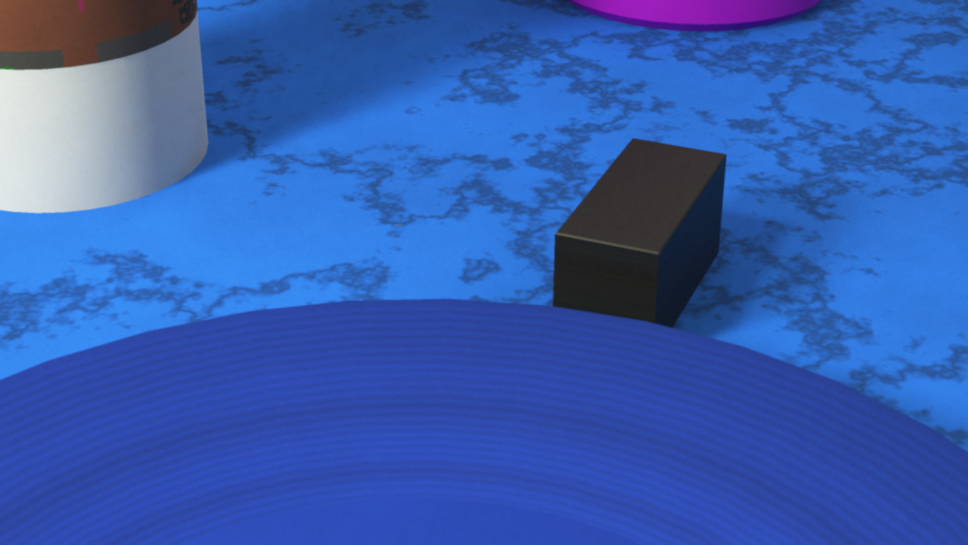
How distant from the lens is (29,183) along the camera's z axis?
433mm

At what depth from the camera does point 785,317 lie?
1.287ft

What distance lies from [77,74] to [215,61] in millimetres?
110

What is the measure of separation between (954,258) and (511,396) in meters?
0.138

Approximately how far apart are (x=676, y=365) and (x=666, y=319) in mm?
38

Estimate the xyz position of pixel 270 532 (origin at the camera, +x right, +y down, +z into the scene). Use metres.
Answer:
(-0.040, 0.049, 0.315)

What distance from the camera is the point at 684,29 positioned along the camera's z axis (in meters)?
0.553

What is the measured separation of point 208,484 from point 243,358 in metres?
0.034

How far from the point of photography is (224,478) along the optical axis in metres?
0.324

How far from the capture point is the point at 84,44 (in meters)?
0.418

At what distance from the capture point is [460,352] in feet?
1.150

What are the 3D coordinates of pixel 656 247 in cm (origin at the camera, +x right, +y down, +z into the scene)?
(3.7, -0.5, 36.4)

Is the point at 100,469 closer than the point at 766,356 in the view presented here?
Yes

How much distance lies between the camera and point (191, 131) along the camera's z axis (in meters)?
0.456

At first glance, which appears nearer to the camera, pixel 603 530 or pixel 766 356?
pixel 603 530

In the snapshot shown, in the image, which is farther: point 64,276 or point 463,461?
point 64,276

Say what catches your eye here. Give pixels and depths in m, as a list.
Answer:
- block (642, 234): 0.369 m

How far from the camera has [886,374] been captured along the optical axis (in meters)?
0.371
